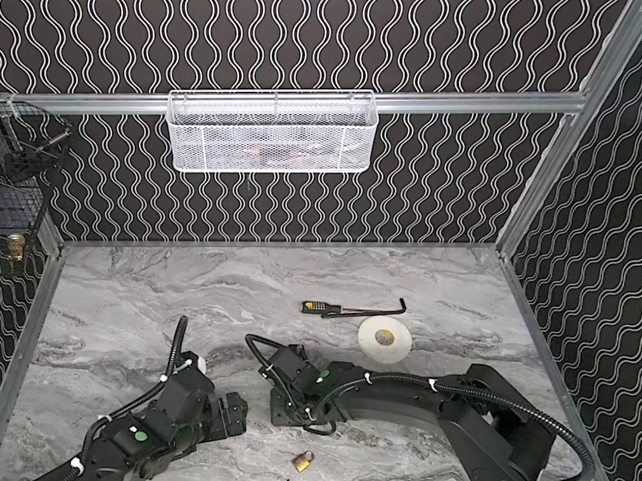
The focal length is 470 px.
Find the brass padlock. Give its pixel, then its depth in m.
(301, 462), 0.866 m
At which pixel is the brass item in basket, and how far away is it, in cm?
(16, 241), 82.0 cm
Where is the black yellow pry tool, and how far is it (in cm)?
(324, 309), 106.9 cm
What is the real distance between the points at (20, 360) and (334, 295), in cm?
73.7
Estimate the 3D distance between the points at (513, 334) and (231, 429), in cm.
69.9
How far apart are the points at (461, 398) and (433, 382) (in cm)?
3.4
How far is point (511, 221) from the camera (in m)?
1.191
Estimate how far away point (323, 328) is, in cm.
106.4
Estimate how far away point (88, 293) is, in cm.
113.1
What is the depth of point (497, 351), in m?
1.026
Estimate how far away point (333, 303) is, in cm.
110.9
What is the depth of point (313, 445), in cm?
89.8
